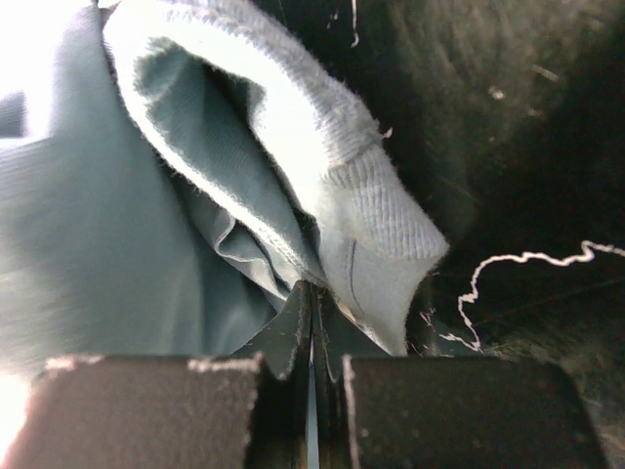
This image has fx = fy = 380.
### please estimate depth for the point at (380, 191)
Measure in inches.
2.7 inches

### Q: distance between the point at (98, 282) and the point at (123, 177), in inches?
1.3 inches

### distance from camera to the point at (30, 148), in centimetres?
9.0 centimetres

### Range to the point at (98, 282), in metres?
0.113 metres

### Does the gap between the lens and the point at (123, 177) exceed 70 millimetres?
yes

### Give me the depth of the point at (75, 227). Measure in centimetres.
10.2 centimetres

